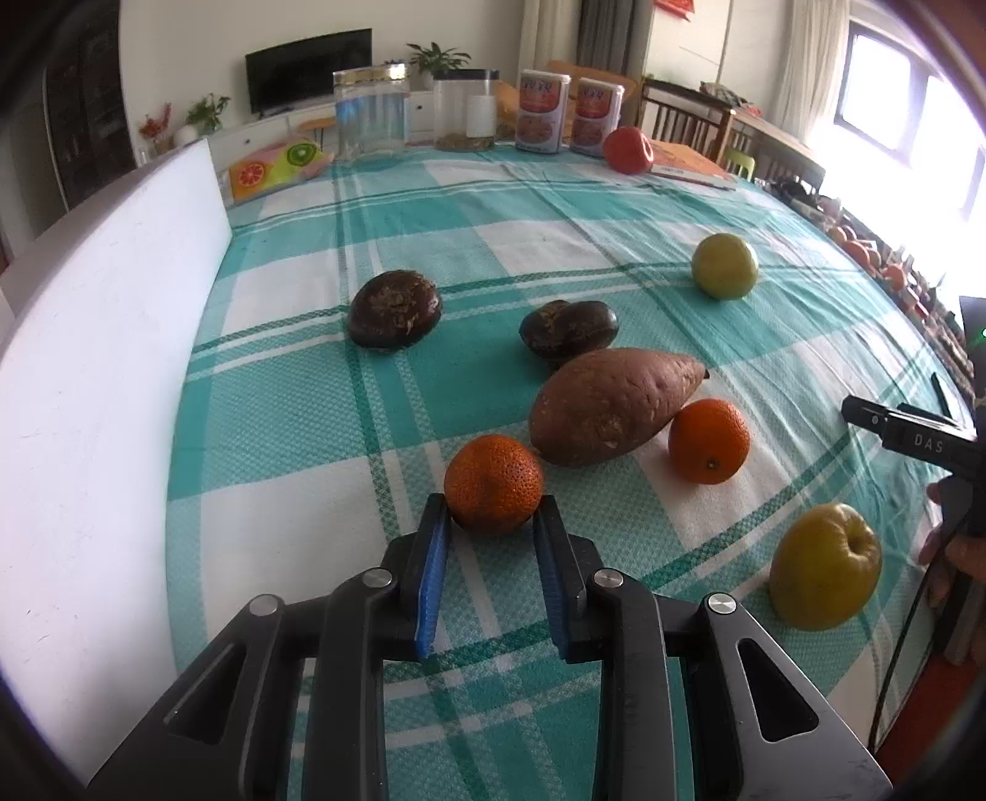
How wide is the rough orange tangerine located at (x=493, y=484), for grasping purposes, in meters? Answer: 0.03 m
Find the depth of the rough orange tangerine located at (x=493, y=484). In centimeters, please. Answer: 10 cm
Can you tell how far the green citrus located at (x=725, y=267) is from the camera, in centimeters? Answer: 20 cm
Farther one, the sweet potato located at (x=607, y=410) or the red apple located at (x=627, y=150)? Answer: the red apple
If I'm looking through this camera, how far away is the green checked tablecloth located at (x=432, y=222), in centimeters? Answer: 26 cm
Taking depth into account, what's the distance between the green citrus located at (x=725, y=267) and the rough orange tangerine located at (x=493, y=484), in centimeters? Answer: 22 cm
